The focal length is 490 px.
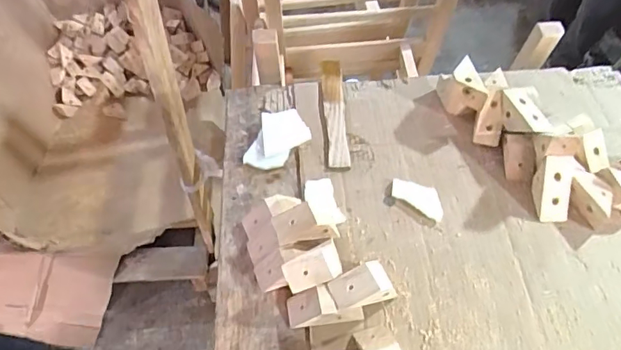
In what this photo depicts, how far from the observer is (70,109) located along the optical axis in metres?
1.68

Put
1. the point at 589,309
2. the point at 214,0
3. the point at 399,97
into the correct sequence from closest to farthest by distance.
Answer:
the point at 589,309
the point at 399,97
the point at 214,0

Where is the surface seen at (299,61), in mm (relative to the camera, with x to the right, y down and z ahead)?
(-31, -314, 1363)

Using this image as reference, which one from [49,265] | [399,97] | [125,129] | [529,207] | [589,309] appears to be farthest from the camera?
[125,129]

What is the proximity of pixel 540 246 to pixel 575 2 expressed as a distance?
1.50 metres

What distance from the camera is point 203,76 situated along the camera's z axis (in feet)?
5.63

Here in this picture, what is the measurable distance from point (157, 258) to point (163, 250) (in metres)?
0.03

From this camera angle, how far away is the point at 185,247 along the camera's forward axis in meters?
1.41

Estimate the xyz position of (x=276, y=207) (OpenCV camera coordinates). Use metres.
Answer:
(-0.042, 0.040, 0.610)

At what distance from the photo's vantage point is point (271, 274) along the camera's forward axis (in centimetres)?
58.7

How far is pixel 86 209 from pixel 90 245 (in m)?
0.11

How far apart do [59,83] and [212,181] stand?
684 mm

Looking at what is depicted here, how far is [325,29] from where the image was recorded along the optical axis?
1364 mm

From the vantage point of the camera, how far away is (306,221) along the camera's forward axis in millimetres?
578

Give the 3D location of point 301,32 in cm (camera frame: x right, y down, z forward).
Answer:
(-2.4, -39.9, 138.2)

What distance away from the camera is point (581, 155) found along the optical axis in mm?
635

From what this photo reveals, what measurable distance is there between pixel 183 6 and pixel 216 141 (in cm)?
48.7

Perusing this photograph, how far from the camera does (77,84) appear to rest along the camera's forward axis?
1.69 metres

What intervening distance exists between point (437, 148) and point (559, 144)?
15.9cm

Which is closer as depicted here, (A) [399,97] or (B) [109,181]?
(A) [399,97]

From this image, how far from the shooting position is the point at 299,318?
1.829 feet

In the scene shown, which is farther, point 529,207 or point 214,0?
point 214,0

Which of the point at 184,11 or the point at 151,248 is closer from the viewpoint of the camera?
the point at 151,248
